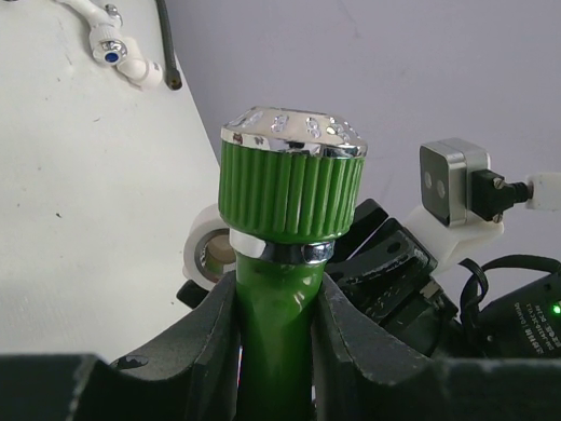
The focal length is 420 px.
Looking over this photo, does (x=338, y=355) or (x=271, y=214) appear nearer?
(x=338, y=355)

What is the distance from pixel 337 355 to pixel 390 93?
67.6cm

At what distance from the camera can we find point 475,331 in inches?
9.83

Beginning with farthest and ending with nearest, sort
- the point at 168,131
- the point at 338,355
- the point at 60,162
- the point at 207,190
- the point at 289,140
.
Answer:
the point at 207,190
the point at 168,131
the point at 60,162
the point at 289,140
the point at 338,355

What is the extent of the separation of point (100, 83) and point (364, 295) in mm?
412

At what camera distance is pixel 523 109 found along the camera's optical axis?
648 mm

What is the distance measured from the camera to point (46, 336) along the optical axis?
0.980 feet

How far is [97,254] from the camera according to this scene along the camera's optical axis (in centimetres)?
37.9

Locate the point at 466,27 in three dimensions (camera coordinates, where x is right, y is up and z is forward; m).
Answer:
(0.286, 0.280, 0.657)

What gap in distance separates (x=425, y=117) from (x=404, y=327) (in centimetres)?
54.1

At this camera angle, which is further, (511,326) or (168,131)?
(168,131)

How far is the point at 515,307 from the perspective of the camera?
0.770ft

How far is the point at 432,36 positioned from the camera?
671 millimetres

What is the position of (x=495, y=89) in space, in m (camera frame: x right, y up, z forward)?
(0.332, 0.187, 0.655)

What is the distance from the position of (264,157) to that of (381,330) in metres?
0.05

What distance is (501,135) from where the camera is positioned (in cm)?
66.0

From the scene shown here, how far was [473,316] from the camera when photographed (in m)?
0.25
